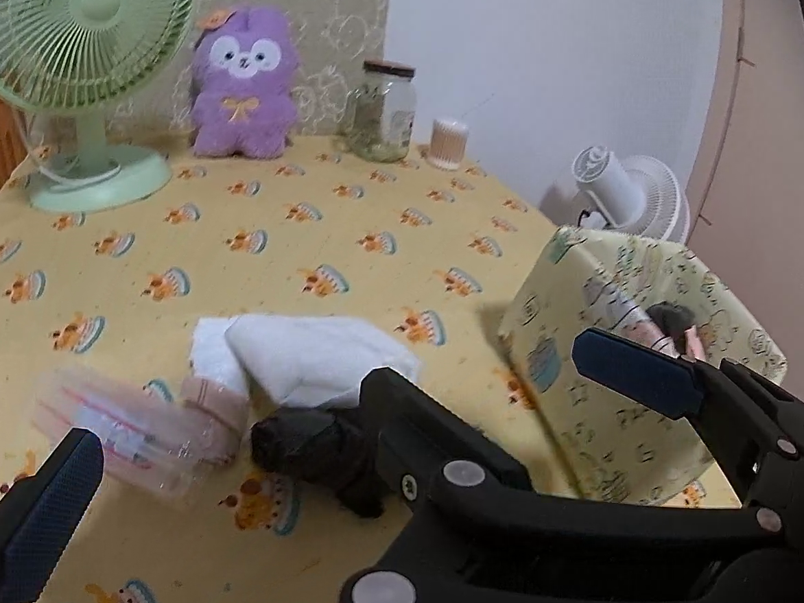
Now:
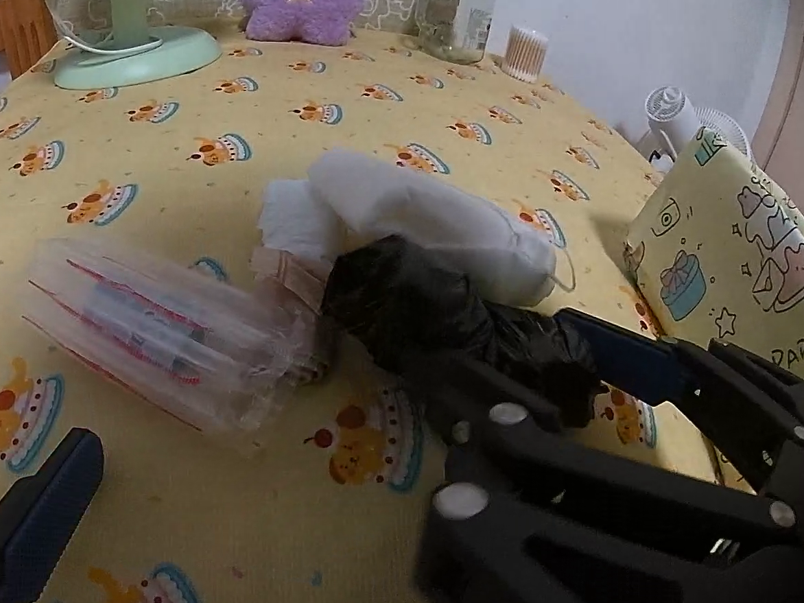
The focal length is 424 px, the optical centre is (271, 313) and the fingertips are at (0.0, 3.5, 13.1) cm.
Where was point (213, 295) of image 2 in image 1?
[159, 413]
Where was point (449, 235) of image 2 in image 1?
[320, 384]
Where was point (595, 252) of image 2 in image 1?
[474, 342]
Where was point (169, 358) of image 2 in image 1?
[131, 454]
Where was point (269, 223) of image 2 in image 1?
[197, 358]
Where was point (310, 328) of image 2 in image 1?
[220, 433]
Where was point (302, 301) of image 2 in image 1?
[214, 415]
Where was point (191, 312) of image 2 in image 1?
[144, 424]
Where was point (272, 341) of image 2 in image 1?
[194, 442]
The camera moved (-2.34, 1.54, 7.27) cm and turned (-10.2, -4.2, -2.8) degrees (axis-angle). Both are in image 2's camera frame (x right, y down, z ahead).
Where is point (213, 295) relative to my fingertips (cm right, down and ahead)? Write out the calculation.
In image 1: (159, 413)
Lens distortion: too large to triangulate
Estimated depth ≈ 13.0 cm
Right of the camera = (x - centre x) · depth / focal length = (213 - 271) · 13.0 / 424 = -1.8 cm
Down from the camera = (y - centre y) · depth / focal length = (295 - 313) · 13.0 / 424 = -0.6 cm
From the fingertips = (right, down, depth) - fingertips = (-1.8, -0.6, 13.0) - (0.0, 3.5, 13.1) = (-1.8, -4.1, -0.1) cm
Between the fingers? no
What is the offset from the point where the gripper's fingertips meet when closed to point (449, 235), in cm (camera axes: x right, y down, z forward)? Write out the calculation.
In image 1: (320, 384)
Lens distortion: too large to triangulate
Estimated depth ≈ 12.3 cm
Right of the camera ≈ 5.6 cm
Down from the camera ≈ -2.4 cm
From the fingertips = (right, down, depth) - fingertips = (5.6, -2.4, 12.3) - (0.0, 3.5, 13.1) = (5.6, -5.9, -0.8) cm
Between the fingers? no
